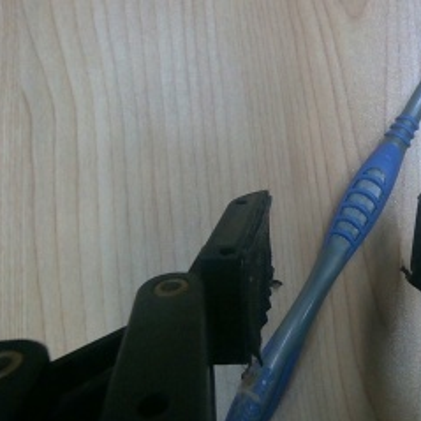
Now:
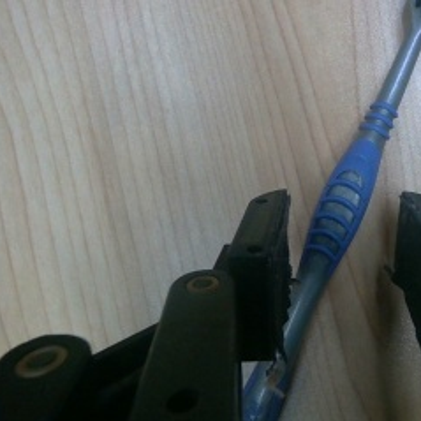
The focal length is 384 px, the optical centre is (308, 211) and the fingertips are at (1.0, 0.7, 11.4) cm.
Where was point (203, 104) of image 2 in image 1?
[250, 103]
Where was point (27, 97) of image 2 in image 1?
[95, 82]
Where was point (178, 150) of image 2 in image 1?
[223, 141]
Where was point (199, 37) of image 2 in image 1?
[254, 48]
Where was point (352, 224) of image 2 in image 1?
[372, 213]
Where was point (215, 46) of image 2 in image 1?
[267, 56]
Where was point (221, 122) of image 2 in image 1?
[264, 120]
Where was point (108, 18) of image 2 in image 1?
[177, 23]
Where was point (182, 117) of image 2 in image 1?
[230, 112]
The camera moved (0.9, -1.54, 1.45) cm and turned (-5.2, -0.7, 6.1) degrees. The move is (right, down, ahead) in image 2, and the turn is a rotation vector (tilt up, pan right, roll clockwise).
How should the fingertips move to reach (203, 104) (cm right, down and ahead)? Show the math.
Match in image 1: (250, 103)
Lens distortion: small
Corrected for the turn = (250, 103) rotated by (5.2, 0.7, -6.1) degrees = (240, 71)
Shift in x = 240 − 203 = 37 px
Pixels from centre = 240 − 308 = -68 px
Depth = (focal length × move right − pixels from centre × move ahead) ÷ shift = (384 × 0.9 − (-68) × 1.45) ÷ 37 = (345.6 − (-98.6)) ÷ 37 = 444.2 ÷ 37 = 12.0 cm
Right of the camera = (x − centre x) × depth ÷ focal length = (203 − 308) × 12.0 ÷ 384 = -3.3 cm
Down from the camera = (y − centre y) × depth ÷ focal length = (104 − 211) × 12.0 ÷ 384 = -3.3 cm
Offset = (right, down, depth) − fingertips = (-3.3, -3.3, 12.0) − (1.0, 0.7, 11.4) = (-4.3, -4.0, 0.6) cm
Is that point where the fingertips would close? no
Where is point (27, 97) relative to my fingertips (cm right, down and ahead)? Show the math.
Match in image 1: (95, 82)
Lens distortion: small
Corrected for the turn = (95, 82) rotated by (5.2, 0.7, -6.1) degrees = (80, 67)
Shift in x = 80 − 27 = 53 px
Pixels from centre = 80 − 308 = -228 px
Depth = (focal length × move right − pixels from centre × move ahead) ÷ shift = (384 × 0.9 − (-228) × 1.45) ÷ 53 = (345.6 − (-330.6)) ÷ 53 = 676.2 ÷ 53 = 12.8 cm
Right of the camera ≈ -9.5 cm
Down from the camera ≈ -3.9 cm
Offset = (right, down, depth) − fingertips = (-9.5, -3.9, 12.8) − (1.0, 0.7, 11.4) = (-10.5, -4.6, 1.4) cm
Is that point where the fingertips would close? no
